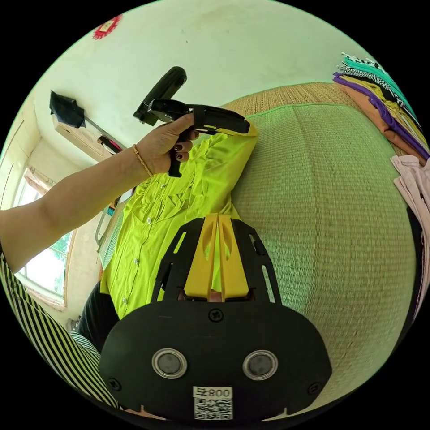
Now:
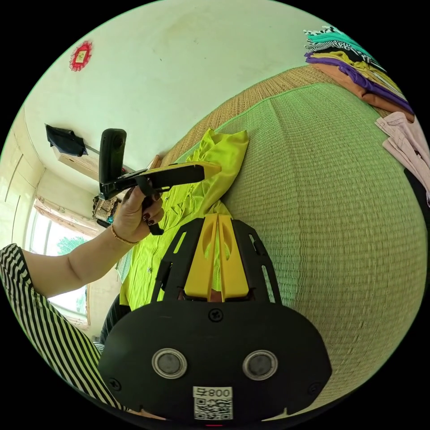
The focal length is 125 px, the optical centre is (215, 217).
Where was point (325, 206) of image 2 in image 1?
[339, 226]
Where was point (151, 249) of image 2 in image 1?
[139, 238]
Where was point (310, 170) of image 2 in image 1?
[329, 188]
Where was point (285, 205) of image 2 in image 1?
[302, 218]
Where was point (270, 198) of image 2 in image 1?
[288, 208]
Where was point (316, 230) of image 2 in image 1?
[329, 247]
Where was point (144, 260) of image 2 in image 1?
[130, 248]
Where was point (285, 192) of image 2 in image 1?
[304, 205]
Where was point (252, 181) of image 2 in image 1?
[269, 186]
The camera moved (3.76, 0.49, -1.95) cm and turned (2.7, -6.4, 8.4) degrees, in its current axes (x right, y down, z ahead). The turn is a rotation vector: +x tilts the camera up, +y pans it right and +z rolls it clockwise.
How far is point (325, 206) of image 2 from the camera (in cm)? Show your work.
Same point in image 1: (339, 226)
Lens distortion: too large to triangulate
Depth ≈ 10.7 cm
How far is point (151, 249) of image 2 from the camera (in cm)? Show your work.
Same point in image 1: (139, 238)
Lens distortion: too large to triangulate
Depth ≈ 41.1 cm
